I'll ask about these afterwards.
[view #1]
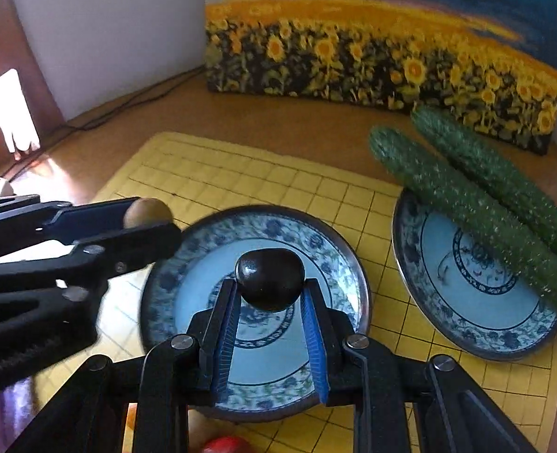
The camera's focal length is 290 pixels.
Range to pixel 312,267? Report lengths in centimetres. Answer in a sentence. Measured from the camera, pixel 312,267 is 19.3 centimeters away.
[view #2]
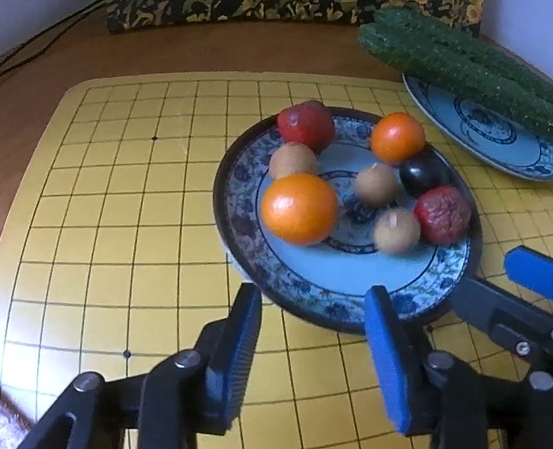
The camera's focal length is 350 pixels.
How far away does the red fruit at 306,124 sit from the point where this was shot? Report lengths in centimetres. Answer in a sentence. Measured from the camera, the red fruit at 306,124 is 17.9 centimeters away.
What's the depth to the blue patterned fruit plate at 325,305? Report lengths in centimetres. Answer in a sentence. Seen from the camera, the blue patterned fruit plate at 325,305 lies at a depth of 14.7 centimeters.
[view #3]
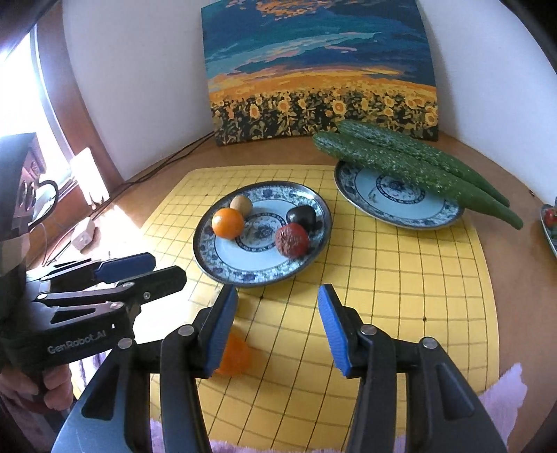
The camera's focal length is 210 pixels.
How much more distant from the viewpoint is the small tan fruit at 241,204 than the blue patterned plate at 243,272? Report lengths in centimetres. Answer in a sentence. Subtracting the depth of the blue patterned plate at 243,272 from that of the small tan fruit at 241,204 gives 3.7 centimeters.
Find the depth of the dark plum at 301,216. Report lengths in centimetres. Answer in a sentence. The dark plum at 301,216 is at a depth of 20.3 centimeters.
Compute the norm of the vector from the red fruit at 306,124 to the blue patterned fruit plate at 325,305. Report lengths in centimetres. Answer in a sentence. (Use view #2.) The Euclidean distance from the red fruit at 306,124 to the blue patterned fruit plate at 325,305 measures 9.5 centimeters.
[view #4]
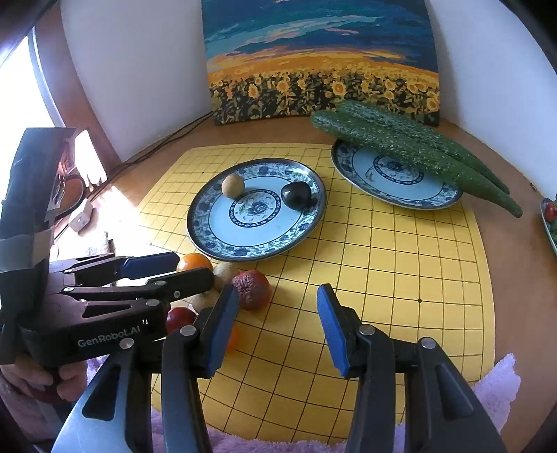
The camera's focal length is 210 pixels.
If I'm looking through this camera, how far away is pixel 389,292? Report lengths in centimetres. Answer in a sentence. The z-distance from the camera to pixel 389,292 is 14.9 centimeters.
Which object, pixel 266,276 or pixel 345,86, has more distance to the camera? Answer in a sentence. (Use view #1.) Measured from the camera, the farther of pixel 266,276 and pixel 345,86 is pixel 345,86.
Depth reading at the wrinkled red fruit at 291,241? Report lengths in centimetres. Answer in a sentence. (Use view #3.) Looking through the camera, the wrinkled red fruit at 291,241 is about 17.9 centimeters away.
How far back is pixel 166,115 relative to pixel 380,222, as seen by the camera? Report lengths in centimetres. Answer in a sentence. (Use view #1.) The distance from the camera to pixel 166,115 exceeds that to pixel 380,222 by 13.1 centimeters.
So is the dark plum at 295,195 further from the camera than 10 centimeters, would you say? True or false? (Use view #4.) true
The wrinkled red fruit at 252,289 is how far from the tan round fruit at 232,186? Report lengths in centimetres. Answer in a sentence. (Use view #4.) As the crow flies, the tan round fruit at 232,186 to the wrinkled red fruit at 252,289 is 12.7 centimeters.
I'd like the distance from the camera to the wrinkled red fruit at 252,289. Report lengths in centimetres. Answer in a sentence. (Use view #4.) The wrinkled red fruit at 252,289 has a depth from the camera of 14.3 centimeters.
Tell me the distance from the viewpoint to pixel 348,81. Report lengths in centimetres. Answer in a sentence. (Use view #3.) The camera sees pixel 348,81 at a depth of 32.0 centimeters.
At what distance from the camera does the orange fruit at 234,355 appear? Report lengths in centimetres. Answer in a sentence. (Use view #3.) From where the picture was taken, the orange fruit at 234,355 is about 12.4 centimeters away.
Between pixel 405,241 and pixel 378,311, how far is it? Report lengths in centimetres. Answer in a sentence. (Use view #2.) From pixel 378,311 to pixel 405,241 it is 6.6 centimeters.
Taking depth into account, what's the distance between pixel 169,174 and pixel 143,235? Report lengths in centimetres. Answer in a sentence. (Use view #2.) The real-world distance between pixel 169,174 and pixel 143,235 is approximately 4.3 centimeters.
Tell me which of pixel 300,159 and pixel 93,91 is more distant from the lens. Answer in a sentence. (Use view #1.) For pixel 300,159 versus pixel 93,91, the deeper object is pixel 93,91.
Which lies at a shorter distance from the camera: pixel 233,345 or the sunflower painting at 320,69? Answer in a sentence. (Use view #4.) Between pixel 233,345 and the sunflower painting at 320,69, the lens is nearest to pixel 233,345.
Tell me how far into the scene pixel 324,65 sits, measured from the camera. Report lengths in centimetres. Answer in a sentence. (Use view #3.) Seen from the camera, pixel 324,65 lies at a depth of 31.2 centimeters.
